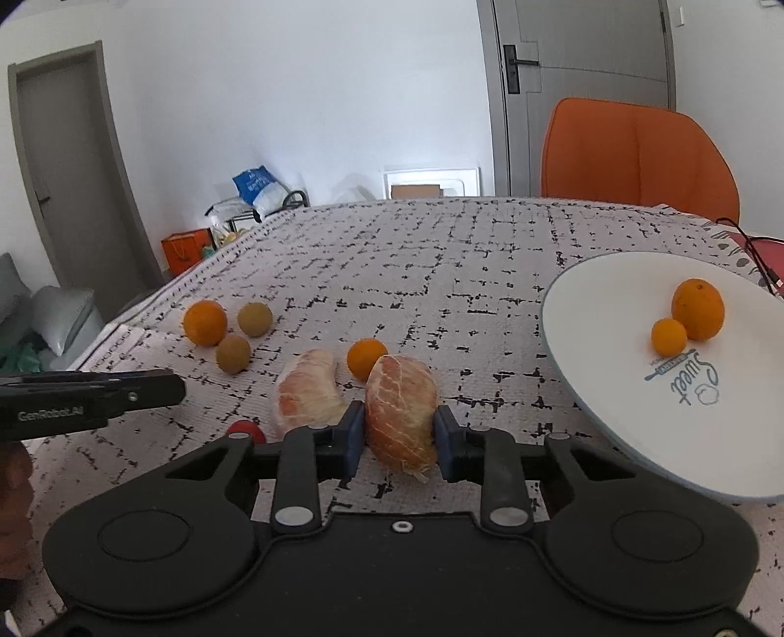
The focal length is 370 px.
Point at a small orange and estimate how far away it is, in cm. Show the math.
Location: (363, 355)
Edges: (351, 373), (377, 340)
Span in the image = √((377 - 351)² + (373 - 340)²) = 42 px
Actual span ≈ 2.4 cm
Depth = focal length × actual span / span in the image = 370 × 2.4 / 42 = 21.1 cm
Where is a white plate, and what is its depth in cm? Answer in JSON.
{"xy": [700, 416], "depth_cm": 14.3}
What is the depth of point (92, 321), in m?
1.127
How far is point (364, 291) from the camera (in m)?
0.296
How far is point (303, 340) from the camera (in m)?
0.260
